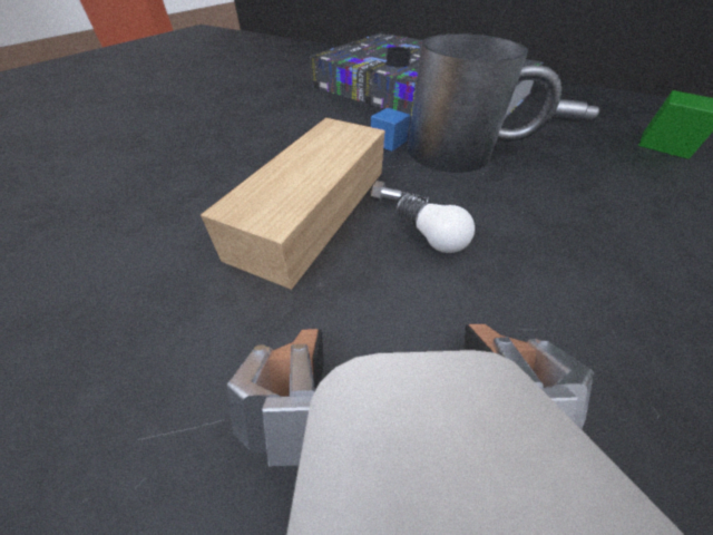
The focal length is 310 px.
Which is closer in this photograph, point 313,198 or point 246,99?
point 313,198

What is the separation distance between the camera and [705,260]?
195 mm

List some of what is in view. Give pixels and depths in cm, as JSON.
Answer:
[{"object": "bulb", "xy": [438, 223], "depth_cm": 17.9}, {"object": "block", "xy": [296, 201], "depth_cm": 17.1}, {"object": "cube", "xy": [392, 127], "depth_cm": 26.8}, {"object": "mug", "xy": [470, 99], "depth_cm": 21.9}, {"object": "nut", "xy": [398, 57], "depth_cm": 33.6}, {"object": "plug", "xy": [575, 110], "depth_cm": 32.2}]

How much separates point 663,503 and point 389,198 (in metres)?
0.20

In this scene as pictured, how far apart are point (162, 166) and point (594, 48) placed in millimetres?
618

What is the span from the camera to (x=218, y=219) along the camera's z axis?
159 millimetres

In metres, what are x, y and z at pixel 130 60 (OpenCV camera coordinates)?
(-0.331, -0.303, 0.456)

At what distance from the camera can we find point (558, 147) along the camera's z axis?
0.963 feet

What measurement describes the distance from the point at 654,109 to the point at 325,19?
576mm

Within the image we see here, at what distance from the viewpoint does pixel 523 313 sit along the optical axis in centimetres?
16.6

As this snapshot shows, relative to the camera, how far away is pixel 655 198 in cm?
24.0

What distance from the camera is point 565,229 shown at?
21.4 centimetres

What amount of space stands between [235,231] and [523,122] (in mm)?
326

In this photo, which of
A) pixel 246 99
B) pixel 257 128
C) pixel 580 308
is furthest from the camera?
pixel 246 99

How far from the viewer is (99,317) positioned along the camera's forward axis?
161mm

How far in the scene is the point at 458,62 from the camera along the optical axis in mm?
206

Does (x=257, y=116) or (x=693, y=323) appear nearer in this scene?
(x=693, y=323)

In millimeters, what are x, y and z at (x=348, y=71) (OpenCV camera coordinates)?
(-9, -221, 350)
